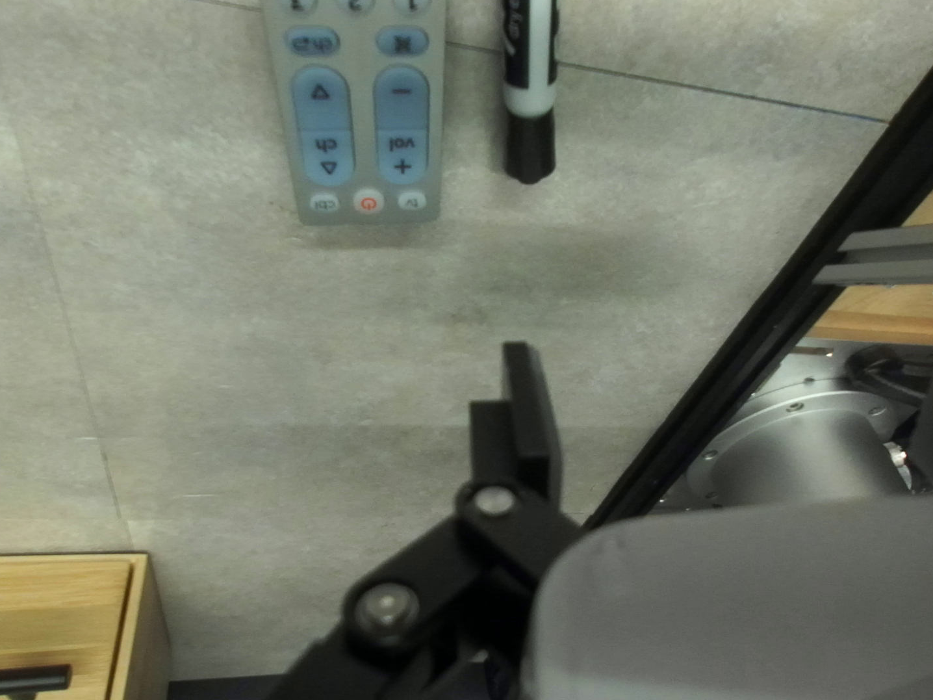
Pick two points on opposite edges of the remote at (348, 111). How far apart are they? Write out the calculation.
True size ~ 4.6 cm
Edge pixels: (281, 111), (442, 111)
Apparent size = 442 - 281 = 161 px
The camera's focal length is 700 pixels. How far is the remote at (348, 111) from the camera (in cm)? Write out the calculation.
Depth = focal length * true size / apparent size = 700 * 4.6 / 161 = 20.0 cm
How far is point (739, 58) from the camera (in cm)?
22.7
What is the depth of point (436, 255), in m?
0.28
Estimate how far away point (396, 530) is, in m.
0.46
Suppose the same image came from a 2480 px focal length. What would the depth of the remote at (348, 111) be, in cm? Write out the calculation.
Depth = focal length * true size / apparent size = 2480 * 4.6 / 161 = 70.9 cm
